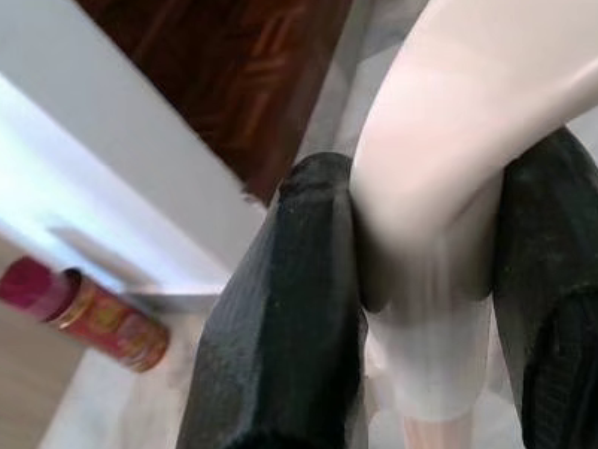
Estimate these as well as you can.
What's nearer the camera in this picture, the point at (404, 240) or the point at (157, 206)? Answer in a sentence.
Answer: When the point at (404, 240) and the point at (157, 206) are compared by distance to the camera, the closer is the point at (404, 240).
What's the depth of the point at (443, 328) in this frame? Answer in a sentence.
Answer: Measured from the camera, the point at (443, 328) is 8.9 cm away.
Tell me the distance between the camera and the point at (533, 176). Answer in a sentence.
Answer: From the viewpoint of this photo, the point at (533, 176) is 6.8 cm away.
Looking at this photo, what's the depth of the point at (237, 187)? Answer in a sentence.
Answer: The point at (237, 187) sits 100.4 cm from the camera.
Looking at this photo, what's the depth of the point at (108, 82)? Answer in a sentence.
Answer: The range from the camera to the point at (108, 82) is 81.6 cm.
